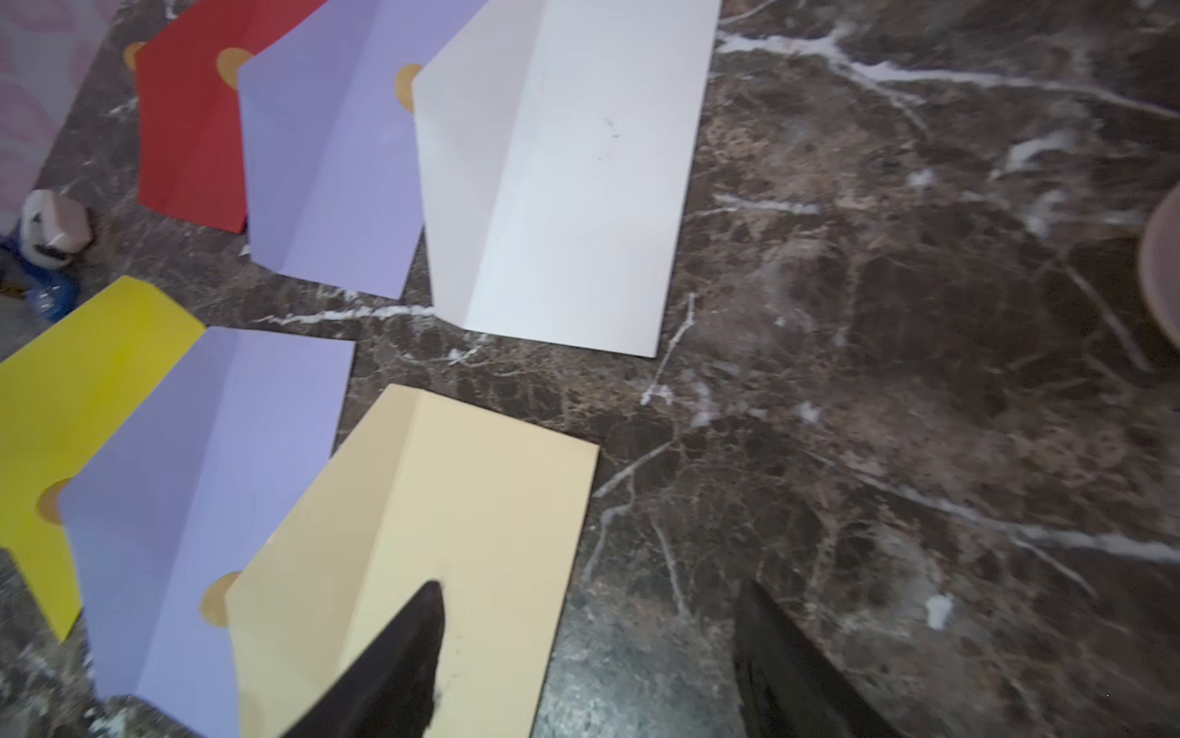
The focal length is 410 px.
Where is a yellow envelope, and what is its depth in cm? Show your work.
Location: (448, 495)
Endpoints: (264, 547), (558, 619)
Size in the image = √((558 - 264)² + (619 - 547)²) = 303 px
Physical size ≈ 15.0 cm
Distance from the camera = focal length × physical size / size in the image = 410 × 15.0 / 303 = 20.3 cm
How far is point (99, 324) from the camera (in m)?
0.32
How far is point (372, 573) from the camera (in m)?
0.22
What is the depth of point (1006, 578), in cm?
14.5
